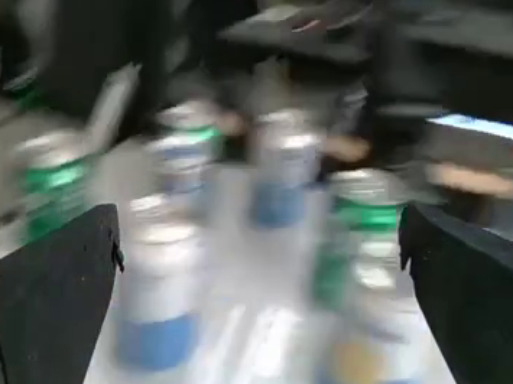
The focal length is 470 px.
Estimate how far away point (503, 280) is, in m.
0.07
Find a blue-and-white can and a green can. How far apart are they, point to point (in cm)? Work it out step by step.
Blue-and-white can: at (286, 139), depth ≈ 49.4 cm
Green can: at (366, 191), depth ≈ 39.6 cm
Gap across the image ≈ 7.0 cm
Depth gap = 49.4 − 39.6 = 9.8 cm
Total distance = √(gap across the image² + depth gap²) = √(7.0² + 9.8²) = 12.0 cm
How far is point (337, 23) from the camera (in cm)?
126.2
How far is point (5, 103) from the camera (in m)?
0.80
